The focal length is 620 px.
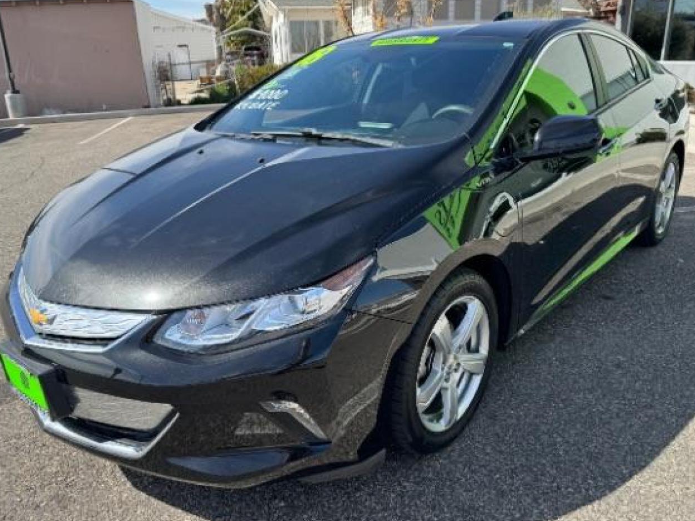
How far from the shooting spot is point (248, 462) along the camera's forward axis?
1901mm

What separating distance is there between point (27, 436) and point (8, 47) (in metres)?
18.1

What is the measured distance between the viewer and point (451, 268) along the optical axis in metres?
2.23

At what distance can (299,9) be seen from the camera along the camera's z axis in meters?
32.1

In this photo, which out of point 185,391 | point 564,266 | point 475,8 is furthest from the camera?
point 475,8

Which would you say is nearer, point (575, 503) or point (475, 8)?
point (575, 503)

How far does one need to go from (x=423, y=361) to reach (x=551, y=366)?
1.04m

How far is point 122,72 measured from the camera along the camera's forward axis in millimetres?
18028

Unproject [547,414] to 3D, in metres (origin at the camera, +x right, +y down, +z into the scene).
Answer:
(0.87, 0.67, 2.68)

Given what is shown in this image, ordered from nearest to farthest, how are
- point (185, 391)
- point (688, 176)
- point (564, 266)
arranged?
point (185, 391)
point (564, 266)
point (688, 176)

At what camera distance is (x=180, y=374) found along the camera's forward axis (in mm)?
1804

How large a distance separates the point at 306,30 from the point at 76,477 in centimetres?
3307

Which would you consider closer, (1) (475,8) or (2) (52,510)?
(2) (52,510)

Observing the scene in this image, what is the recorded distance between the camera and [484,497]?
2215 millimetres

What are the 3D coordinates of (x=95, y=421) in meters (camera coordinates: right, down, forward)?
(-0.82, 0.52, 2.01)

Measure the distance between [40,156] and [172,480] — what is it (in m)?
9.59

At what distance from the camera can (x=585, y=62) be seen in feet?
11.0

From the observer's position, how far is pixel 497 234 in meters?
2.45

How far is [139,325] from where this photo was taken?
187cm

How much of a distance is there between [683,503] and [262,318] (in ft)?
5.26

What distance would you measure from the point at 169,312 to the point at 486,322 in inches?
52.2

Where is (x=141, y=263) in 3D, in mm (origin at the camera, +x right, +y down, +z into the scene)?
(-662, 11, 1997)

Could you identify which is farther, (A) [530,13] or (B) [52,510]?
(A) [530,13]
